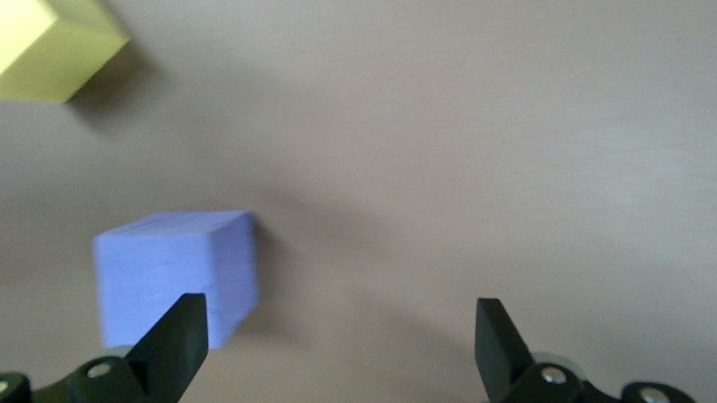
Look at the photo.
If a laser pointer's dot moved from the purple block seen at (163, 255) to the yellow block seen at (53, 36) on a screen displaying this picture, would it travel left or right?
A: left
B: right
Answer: A
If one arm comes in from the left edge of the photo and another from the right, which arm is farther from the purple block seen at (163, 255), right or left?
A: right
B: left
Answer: A
